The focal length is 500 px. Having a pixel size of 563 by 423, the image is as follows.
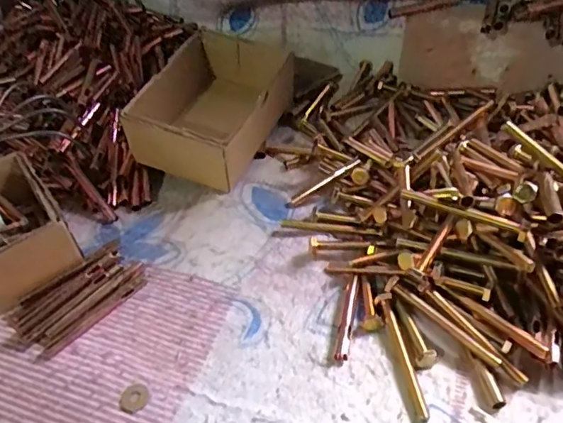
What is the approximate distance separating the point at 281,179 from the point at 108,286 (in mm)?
224

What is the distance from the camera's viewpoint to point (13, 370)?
420 millimetres

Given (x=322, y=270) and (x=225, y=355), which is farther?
(x=322, y=270)

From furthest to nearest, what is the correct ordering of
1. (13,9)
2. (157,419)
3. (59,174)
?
(13,9) → (59,174) → (157,419)

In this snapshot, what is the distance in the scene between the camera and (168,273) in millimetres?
487

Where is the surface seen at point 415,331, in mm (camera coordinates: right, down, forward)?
(110, 98, 409)

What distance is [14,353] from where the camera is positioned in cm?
43.1

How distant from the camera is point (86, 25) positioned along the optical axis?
0.723m

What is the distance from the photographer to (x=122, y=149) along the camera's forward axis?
599 millimetres

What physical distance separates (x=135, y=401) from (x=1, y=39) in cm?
63.5

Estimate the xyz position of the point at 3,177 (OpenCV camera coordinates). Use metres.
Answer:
(-0.288, -0.036, 0.520)

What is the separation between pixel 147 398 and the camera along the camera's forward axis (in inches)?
15.52

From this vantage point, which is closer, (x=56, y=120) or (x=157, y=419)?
(x=157, y=419)

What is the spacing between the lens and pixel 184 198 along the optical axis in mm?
574

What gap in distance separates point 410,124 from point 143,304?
0.389 meters

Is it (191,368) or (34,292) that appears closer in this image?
(191,368)

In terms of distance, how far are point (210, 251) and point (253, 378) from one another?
143mm

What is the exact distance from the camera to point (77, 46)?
0.707 metres

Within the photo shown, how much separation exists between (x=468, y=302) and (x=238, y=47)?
417mm

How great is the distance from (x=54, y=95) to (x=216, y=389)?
43.9cm

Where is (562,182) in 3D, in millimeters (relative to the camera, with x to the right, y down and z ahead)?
(231, -24, 411)

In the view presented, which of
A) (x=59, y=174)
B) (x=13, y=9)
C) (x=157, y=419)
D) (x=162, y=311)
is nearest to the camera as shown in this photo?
(x=157, y=419)

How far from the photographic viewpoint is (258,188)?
1.858 feet
